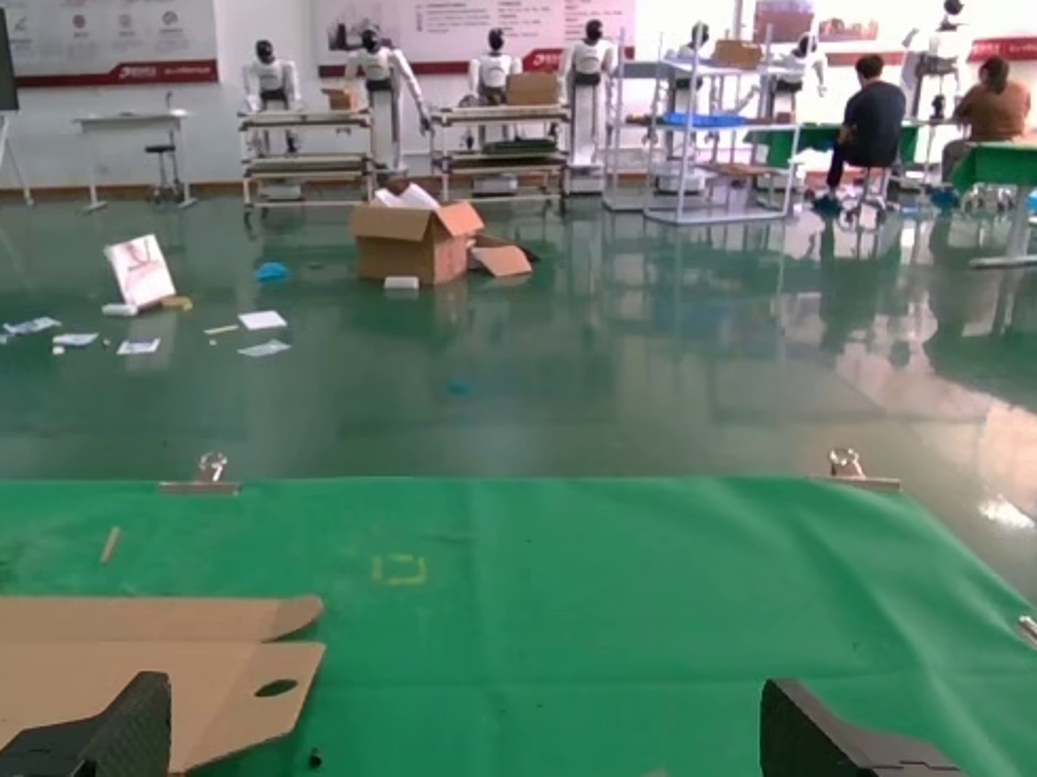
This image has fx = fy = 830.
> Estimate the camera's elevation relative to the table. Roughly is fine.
35 cm
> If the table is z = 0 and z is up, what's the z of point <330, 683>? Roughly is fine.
0 cm
